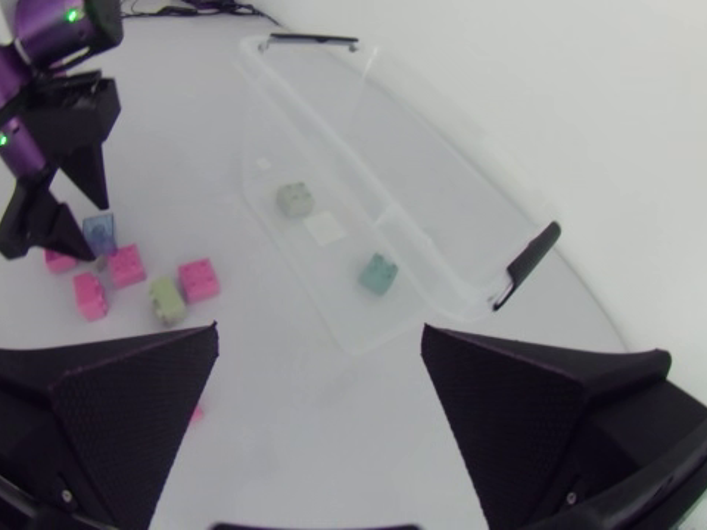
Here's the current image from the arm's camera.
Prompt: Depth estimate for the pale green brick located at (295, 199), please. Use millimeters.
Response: 360 mm

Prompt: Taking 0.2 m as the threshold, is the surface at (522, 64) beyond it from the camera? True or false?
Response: true

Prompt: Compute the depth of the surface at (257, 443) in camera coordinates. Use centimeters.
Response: 23.8 cm

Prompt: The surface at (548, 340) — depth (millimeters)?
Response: 428 mm

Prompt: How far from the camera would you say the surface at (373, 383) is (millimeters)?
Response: 304 mm

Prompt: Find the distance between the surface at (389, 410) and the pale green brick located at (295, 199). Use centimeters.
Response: 24.0 cm

